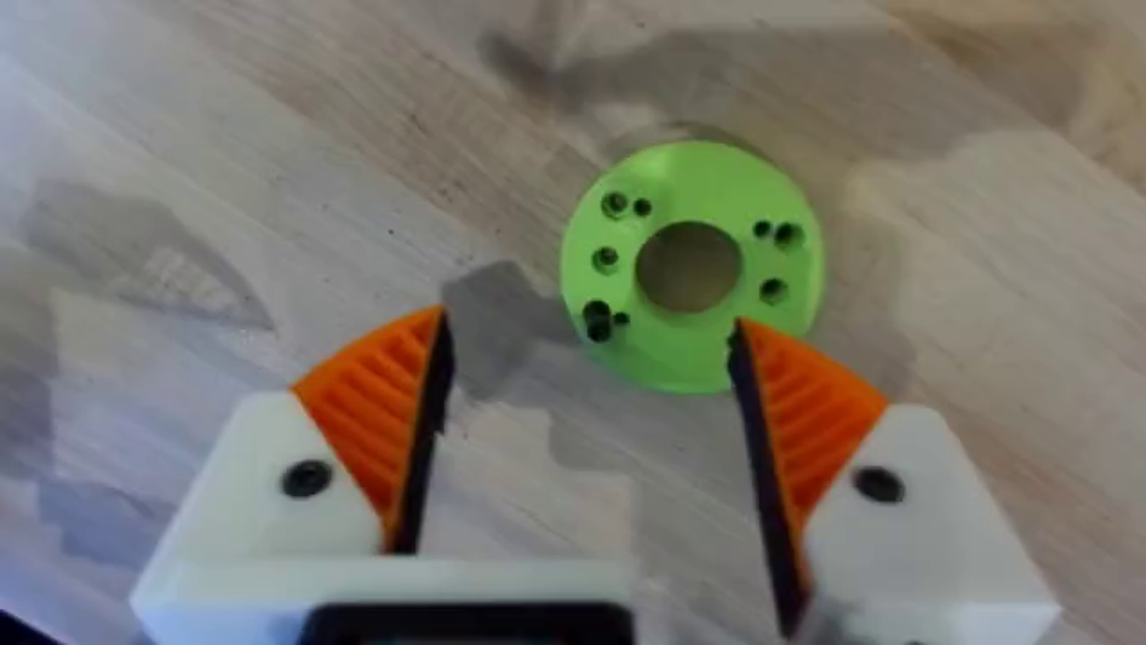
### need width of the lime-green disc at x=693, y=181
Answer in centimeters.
Approx. 8.7 cm

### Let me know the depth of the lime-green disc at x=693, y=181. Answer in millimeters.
Approx. 214 mm

